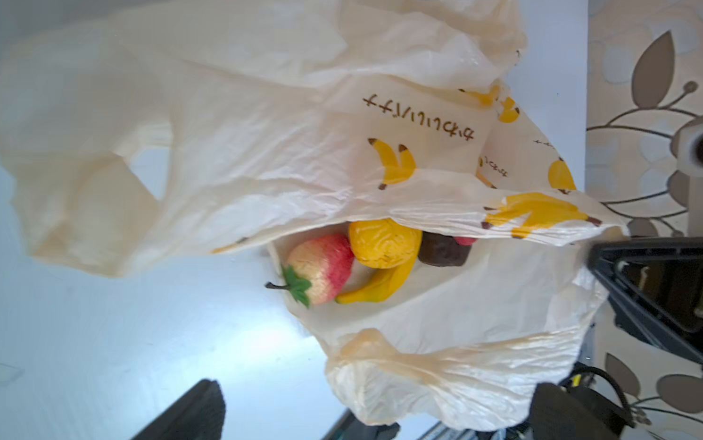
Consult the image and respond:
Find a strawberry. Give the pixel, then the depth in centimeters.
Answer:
(318,272), 25.8 centimeters

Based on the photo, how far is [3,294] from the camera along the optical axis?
20.3 centimetres

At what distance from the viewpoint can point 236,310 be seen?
271 millimetres

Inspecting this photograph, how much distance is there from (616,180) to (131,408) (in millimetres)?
772

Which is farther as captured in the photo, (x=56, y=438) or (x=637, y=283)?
(x=56, y=438)

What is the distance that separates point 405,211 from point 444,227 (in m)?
0.026

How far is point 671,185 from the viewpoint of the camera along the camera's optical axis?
502 millimetres

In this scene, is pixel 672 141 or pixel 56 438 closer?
pixel 56 438

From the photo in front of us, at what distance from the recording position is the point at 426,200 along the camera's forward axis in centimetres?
18.2

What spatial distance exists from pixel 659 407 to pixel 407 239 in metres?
0.738

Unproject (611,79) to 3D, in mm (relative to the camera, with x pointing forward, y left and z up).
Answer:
(542, -481, 243)

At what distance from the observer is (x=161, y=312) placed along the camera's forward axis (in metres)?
0.244

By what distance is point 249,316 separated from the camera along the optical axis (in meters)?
0.276

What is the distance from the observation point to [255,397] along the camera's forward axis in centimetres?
28.7

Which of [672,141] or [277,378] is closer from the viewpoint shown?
[277,378]

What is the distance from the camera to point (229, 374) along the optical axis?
0.273 metres

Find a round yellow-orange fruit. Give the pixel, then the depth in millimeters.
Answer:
(383,242), 272 millimeters

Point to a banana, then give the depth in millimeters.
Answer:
[383,284], 315 millimeters

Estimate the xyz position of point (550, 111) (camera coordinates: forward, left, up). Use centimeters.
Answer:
(47.6, -31.7, 16.1)

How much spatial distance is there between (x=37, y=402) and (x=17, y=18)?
21.4 centimetres
